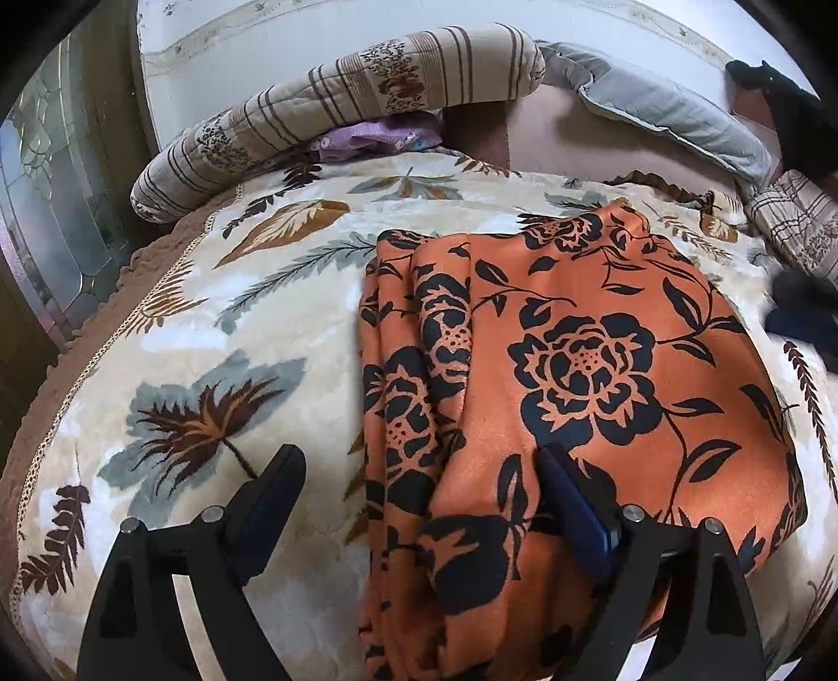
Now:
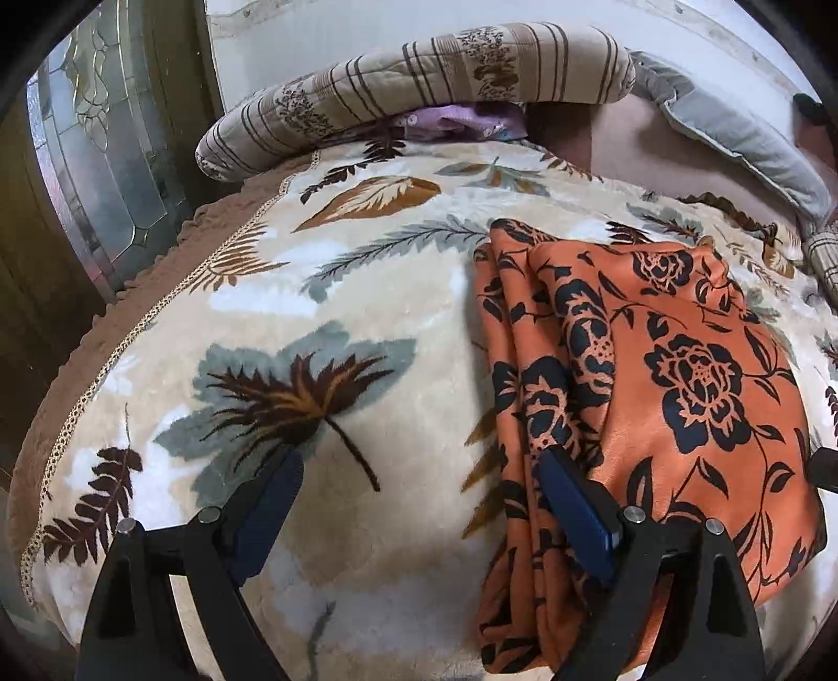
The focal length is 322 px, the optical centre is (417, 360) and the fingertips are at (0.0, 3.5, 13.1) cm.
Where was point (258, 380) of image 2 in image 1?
[176, 411]
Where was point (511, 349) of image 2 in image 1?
[383, 354]
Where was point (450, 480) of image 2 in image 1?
[332, 488]
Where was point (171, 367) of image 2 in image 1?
[110, 407]
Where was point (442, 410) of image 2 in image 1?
[327, 422]
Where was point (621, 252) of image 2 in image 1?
[514, 235]
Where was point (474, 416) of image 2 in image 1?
[357, 424]
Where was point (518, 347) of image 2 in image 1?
[386, 351]
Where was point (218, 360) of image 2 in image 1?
[147, 397]
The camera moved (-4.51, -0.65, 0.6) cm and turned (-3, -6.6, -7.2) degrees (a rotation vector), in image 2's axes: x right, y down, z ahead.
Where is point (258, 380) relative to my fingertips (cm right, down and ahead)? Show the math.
Same point in image 1: (176, 411)
Lens distortion: too large to triangulate
Estimated depth ~ 17.9 cm
Right of the camera ~ -9.7 cm
Down from the camera ~ 1.2 cm
From the fingertips = (right, down, depth) - fingertips = (-9.7, 1.2, 17.9) - (0.0, 3.5, 13.1) = (-9.7, -2.3, 4.8) cm
Between the fingers? no
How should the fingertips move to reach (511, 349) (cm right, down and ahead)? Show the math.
Same point in image 1: (383, 354)
Lens distortion: small
Without the rotation = (383, 354) rotated by (3, 6.6, 7.2) degrees = (422, 335)
Parallax in x = 422 - 511 = -89 px
Pixels from centre = 422 - 417 = 5 px
Depth = (focal length * move right - pixels from centre * move ahead) / parallax = (322 * (-4.51) - 5 * 0.6) / (-89) = (-1452.22 - 3) / (-89) = -1455.22 / (-89) = 16.4 cm
Right of the camera = (x - centre x) * depth / focal length = (511 - 417) * 16.4 / 322 = 4.8 cm
Down from the camera = (y - centre y) * depth / focal length = (349 - 360) * 16.4 / 322 = -0.6 cm
From the fingertips = (right, down, depth) - fingertips = (4.8, -0.6, 16.4) - (0.0, 3.5, 13.1) = (4.8, -4.1, 3.3) cm
Between the fingers? no
